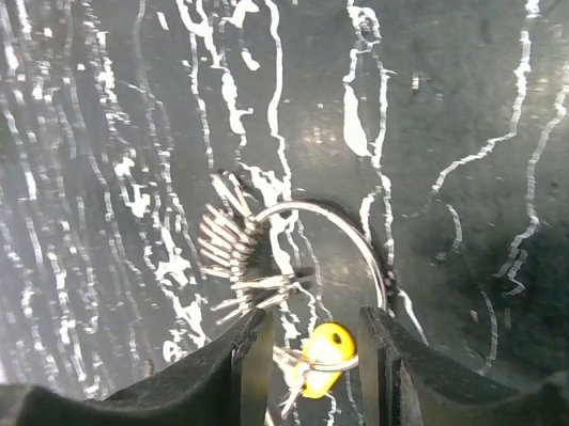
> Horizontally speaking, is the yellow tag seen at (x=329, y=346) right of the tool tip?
yes
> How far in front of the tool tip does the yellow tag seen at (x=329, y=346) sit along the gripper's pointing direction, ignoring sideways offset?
0.015 meters
